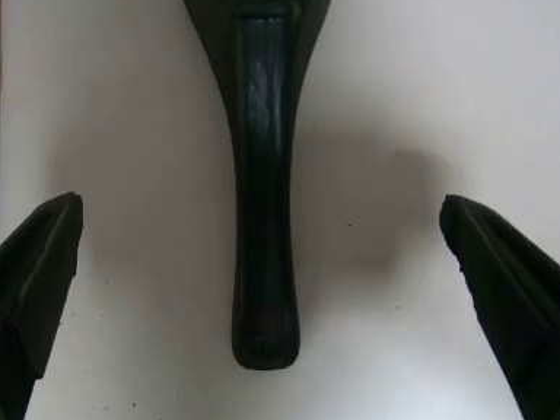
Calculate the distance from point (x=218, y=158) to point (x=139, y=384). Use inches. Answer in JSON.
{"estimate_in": 3.3}

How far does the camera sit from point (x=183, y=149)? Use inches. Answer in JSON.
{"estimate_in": 6.3}

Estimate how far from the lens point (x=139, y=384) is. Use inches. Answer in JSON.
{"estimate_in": 6.4}

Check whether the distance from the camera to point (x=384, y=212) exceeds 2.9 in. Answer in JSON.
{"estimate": true}

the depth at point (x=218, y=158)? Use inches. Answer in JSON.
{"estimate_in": 6.3}

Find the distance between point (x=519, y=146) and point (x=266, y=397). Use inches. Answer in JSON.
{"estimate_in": 4.7}

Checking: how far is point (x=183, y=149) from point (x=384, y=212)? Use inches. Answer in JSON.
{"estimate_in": 2.8}

